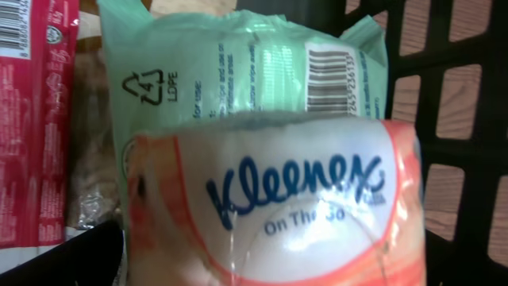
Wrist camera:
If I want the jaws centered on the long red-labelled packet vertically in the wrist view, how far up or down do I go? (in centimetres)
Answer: up 7.0
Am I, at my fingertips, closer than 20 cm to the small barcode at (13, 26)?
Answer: Yes
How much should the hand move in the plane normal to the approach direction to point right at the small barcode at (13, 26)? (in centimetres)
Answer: left 10.7, up 6.9
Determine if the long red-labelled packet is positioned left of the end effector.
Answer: Yes
